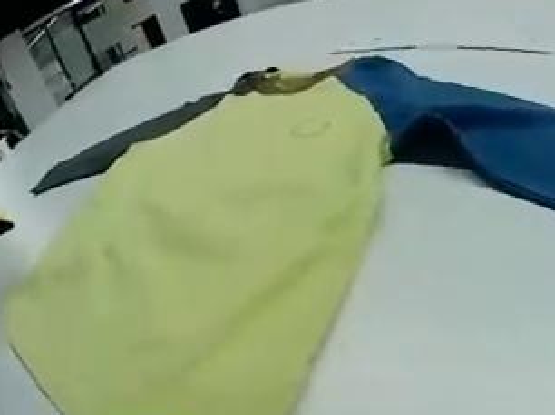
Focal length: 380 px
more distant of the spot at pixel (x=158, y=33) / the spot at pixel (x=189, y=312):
The spot at pixel (x=158, y=33)
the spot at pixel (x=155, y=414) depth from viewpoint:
16.5 cm
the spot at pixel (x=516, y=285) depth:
14.7 cm
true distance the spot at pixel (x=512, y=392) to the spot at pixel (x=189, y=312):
16.9 cm
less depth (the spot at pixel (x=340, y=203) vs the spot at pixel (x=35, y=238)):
The spot at pixel (x=340, y=203)
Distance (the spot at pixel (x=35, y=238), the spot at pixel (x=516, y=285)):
50.6 cm
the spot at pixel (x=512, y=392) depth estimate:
11.2 cm
